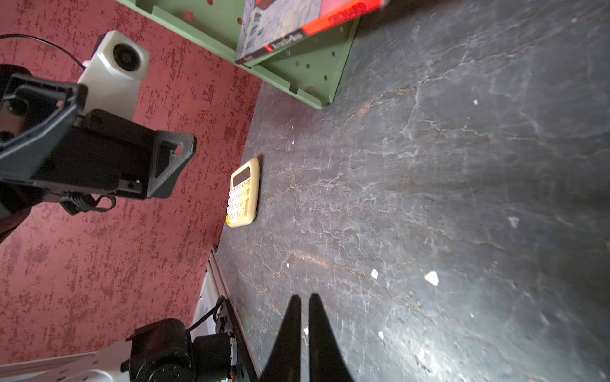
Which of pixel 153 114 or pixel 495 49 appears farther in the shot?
pixel 153 114

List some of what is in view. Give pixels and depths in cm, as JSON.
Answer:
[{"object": "red-and-white illustrated book", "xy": [297, 26], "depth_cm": 10.6}, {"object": "cream calculator", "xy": [244, 195], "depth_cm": 43.5}]

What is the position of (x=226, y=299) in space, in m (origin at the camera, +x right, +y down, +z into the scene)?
(-0.158, 0.220, 0.451)

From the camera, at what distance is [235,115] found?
59.7cm

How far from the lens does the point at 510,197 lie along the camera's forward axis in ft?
0.421

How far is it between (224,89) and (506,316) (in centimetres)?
63.3

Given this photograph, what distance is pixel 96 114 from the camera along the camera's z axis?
18.6 cm

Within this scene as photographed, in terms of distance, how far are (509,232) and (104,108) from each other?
1.094 ft

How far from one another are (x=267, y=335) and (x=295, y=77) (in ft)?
1.073

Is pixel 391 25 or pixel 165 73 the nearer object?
pixel 391 25

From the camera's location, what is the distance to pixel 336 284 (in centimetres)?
22.4

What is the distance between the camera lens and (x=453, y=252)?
0.146 meters

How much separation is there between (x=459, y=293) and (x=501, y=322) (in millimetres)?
22

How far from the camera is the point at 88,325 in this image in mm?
516

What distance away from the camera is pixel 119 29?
0.444 m

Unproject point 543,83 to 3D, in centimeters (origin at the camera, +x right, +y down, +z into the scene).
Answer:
(14.3, -5.7, 12.6)

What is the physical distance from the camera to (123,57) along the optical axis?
0.665 feet

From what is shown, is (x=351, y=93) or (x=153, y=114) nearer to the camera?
(x=351, y=93)
